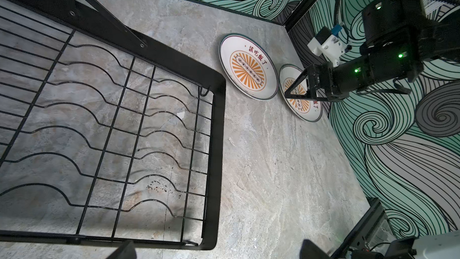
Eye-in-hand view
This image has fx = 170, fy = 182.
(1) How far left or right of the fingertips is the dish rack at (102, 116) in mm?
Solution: The lateral move that lines the hand up with the dish rack is 173 millimetres left.
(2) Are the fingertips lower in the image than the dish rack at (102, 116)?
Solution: Yes.
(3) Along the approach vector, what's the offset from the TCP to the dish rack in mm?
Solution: The gripper's remaining advance to be level with the dish rack is 194 millimetres.
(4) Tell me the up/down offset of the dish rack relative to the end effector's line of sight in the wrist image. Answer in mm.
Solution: Measured in the wrist cam image, the dish rack's vertical distance from the end effector's aim line is 13 millimetres up.
